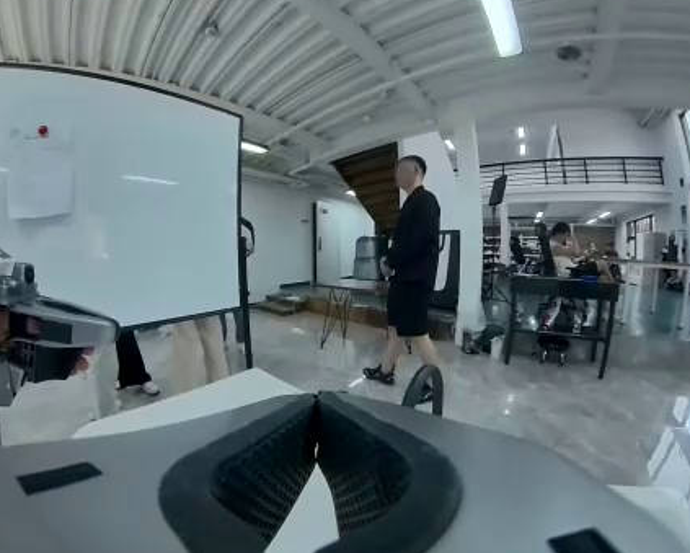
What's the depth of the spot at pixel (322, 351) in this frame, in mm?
Around 2685 mm
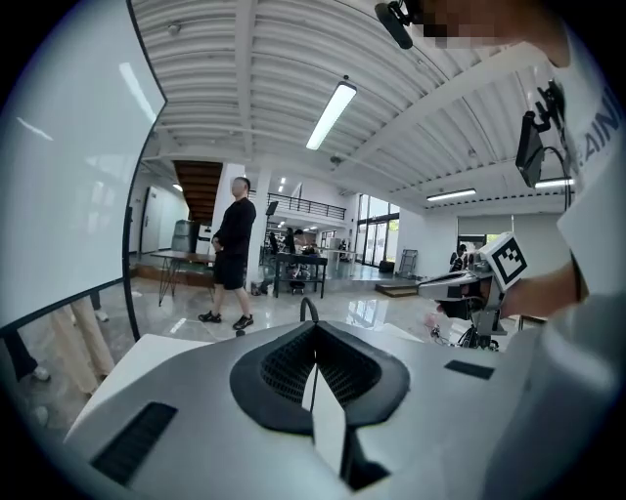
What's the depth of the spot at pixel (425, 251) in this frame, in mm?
Around 4496 mm
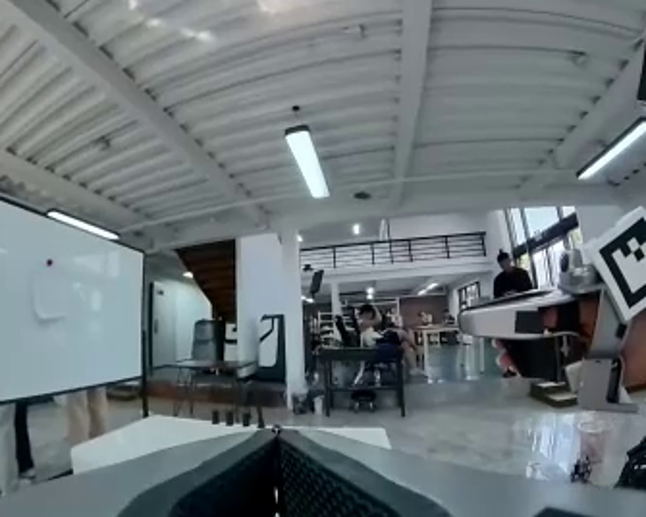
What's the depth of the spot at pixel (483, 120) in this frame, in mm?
Around 2606 mm
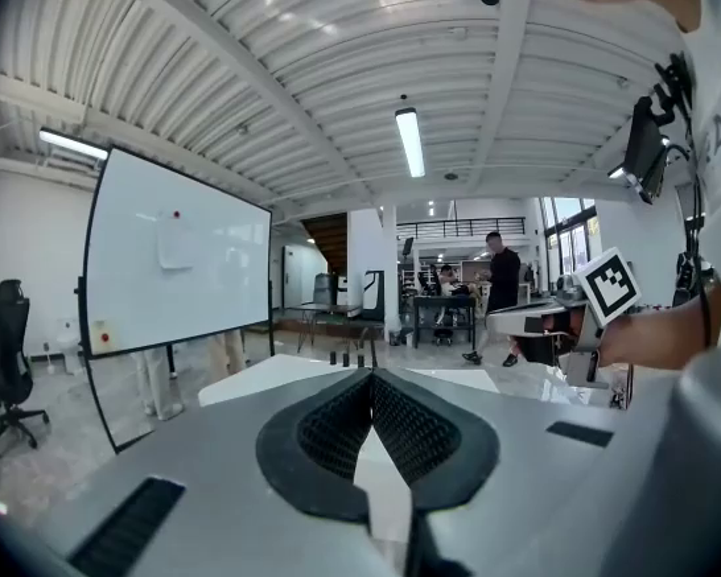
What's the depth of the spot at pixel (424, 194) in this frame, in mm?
Around 3393 mm
